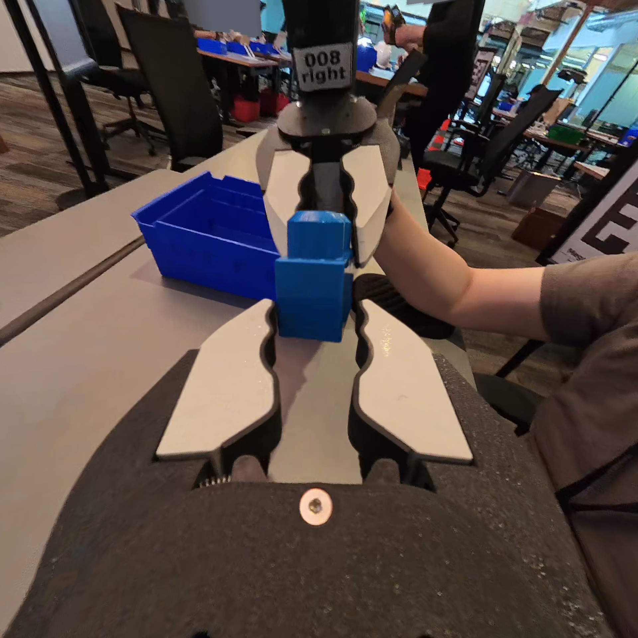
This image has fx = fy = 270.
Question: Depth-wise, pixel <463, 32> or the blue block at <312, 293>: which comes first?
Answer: blue block at <312, 293>

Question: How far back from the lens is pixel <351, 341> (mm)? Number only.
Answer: 404

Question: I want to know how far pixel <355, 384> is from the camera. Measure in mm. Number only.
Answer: 81

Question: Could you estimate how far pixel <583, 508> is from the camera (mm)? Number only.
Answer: 273

